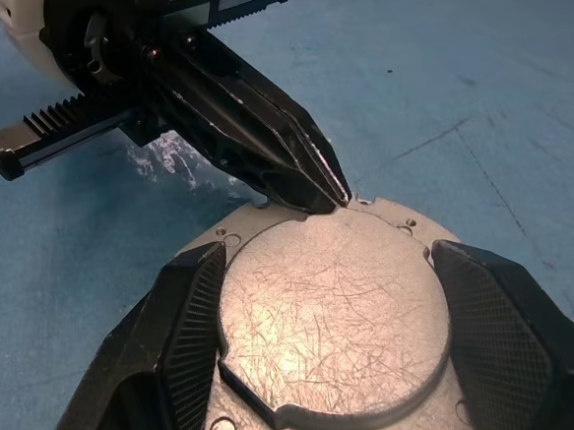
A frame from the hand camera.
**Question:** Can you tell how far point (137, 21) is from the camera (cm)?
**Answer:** 10.2 centimeters

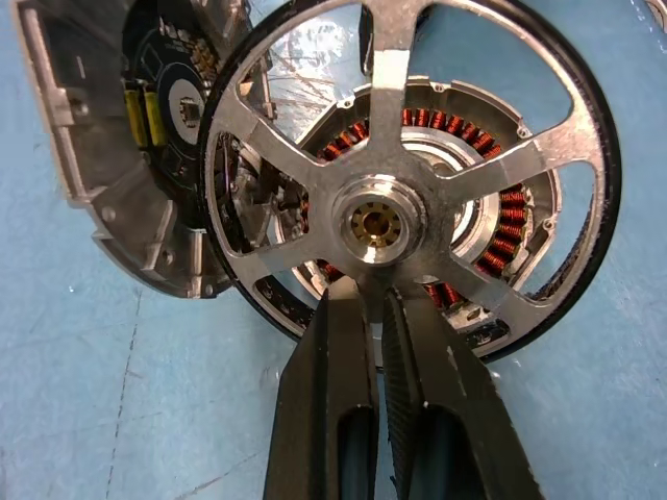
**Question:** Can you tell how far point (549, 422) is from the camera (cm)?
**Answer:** 13.7 centimeters

